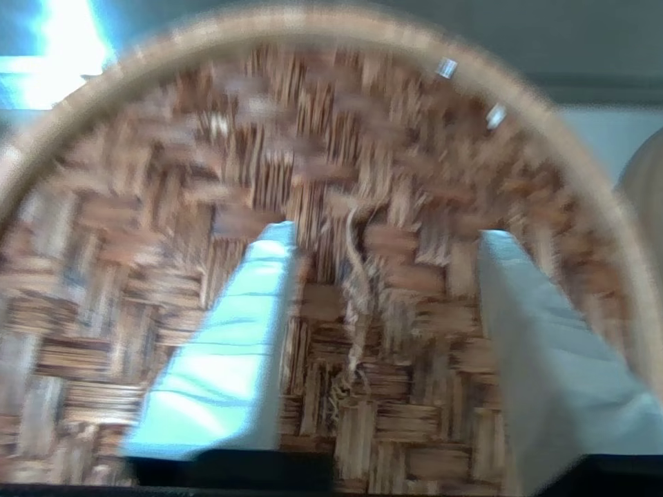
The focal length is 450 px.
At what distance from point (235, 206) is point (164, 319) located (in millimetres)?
53

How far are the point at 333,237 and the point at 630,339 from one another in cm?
13.9

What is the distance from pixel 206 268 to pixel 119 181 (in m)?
0.052

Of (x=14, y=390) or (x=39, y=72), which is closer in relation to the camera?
(x=14, y=390)

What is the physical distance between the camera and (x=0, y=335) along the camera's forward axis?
0.167 meters

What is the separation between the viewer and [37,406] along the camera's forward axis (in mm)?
163

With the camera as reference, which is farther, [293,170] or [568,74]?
[568,74]

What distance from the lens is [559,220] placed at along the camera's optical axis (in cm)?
20.7

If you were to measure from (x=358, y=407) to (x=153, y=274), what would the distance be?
0.309ft

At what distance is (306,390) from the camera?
0.169 meters

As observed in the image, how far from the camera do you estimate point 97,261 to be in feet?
0.579

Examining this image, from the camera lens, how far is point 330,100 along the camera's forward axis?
0.679 feet

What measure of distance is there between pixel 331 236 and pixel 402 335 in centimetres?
4.9

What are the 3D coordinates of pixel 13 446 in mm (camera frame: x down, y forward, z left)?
(70, 161, 112)

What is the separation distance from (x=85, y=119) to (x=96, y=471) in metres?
0.137

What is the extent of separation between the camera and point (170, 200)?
0.186 m

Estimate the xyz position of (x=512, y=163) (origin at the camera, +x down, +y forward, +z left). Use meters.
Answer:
(-0.040, 0.209, -0.086)

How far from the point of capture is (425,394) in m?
0.174

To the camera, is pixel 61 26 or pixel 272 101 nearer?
pixel 272 101

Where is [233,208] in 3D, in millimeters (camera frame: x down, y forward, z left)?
(-16, 187, 40)

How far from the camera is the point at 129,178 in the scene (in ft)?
0.616
